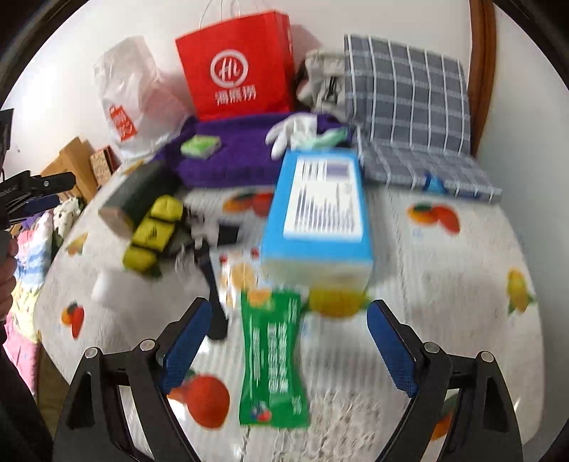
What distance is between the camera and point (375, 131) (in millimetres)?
334

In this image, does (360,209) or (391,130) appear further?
(391,130)

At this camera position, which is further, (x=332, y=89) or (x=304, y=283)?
(x=332, y=89)

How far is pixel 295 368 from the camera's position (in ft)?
0.523

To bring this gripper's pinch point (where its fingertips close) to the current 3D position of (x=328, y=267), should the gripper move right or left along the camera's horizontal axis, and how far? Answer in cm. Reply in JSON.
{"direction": "right", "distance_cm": 2.9}

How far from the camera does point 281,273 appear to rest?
0.184m

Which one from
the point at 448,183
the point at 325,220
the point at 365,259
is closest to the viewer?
the point at 365,259

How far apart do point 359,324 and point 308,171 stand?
0.529ft

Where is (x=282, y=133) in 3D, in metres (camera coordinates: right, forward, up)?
(-0.010, 0.335, 0.180)

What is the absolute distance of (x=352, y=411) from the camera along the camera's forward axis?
13.1cm

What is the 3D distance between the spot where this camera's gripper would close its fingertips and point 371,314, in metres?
0.049

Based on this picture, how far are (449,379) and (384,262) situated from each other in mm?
176

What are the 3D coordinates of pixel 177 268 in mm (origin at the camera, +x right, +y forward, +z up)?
(-131, 235, -32)

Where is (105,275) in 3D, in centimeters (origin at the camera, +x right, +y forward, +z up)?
(-27.1, 23.8, -5.0)

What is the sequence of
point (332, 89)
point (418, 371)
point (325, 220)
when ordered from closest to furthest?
point (418, 371), point (325, 220), point (332, 89)

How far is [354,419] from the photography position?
0.126 m

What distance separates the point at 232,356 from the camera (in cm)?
17.1

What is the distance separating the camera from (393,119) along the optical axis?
0.313 metres

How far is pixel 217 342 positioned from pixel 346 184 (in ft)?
0.636

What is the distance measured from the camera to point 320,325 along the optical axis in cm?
18.2

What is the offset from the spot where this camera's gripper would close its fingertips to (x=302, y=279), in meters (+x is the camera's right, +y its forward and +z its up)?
(0.011, 0.059, 0.004)

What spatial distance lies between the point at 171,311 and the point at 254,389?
120 millimetres

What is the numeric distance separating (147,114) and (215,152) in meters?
0.209

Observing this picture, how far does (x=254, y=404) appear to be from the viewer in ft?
0.464

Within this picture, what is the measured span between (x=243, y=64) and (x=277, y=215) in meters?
0.367

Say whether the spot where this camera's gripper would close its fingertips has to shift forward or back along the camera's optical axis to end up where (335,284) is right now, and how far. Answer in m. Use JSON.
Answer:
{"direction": "forward", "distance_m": 0.056}

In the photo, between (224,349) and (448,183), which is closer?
(224,349)
